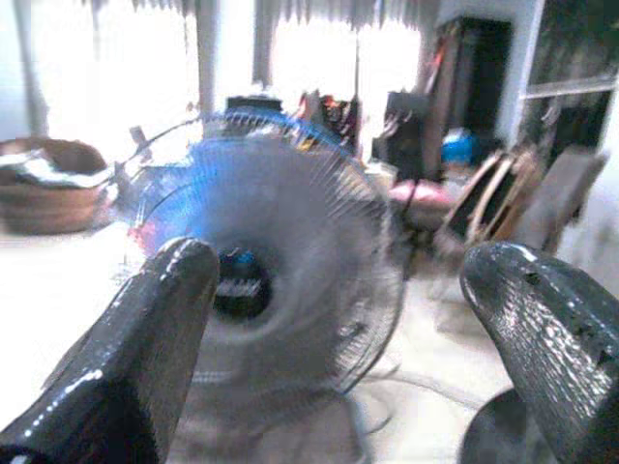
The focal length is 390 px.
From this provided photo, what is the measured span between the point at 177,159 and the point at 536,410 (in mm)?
540

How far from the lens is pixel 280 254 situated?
53.1 centimetres

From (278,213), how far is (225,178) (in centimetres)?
8.7

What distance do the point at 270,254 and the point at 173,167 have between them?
7.22 inches

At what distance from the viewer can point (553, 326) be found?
70mm

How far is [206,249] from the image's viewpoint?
99 mm

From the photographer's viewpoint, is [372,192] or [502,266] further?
[372,192]

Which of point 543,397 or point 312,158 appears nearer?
point 543,397

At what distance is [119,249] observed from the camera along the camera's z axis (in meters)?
0.539

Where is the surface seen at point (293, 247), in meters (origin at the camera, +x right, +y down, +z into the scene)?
(-0.022, 0.028, 0.533)

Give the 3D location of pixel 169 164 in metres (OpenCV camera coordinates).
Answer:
(-0.195, -0.087, 0.547)

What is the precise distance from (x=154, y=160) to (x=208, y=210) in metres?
0.105

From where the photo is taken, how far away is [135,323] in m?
0.064

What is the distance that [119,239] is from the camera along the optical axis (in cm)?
54.0

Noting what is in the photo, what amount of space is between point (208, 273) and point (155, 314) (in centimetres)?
2.7

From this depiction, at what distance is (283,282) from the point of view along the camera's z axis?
535mm

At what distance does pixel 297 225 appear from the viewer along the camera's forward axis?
53.4cm

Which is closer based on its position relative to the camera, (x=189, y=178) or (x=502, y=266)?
(x=502, y=266)

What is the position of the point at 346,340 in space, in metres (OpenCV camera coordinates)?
(0.056, 0.169, 0.585)

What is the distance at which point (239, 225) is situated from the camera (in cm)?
53.0

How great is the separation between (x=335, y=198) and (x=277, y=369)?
0.871 feet
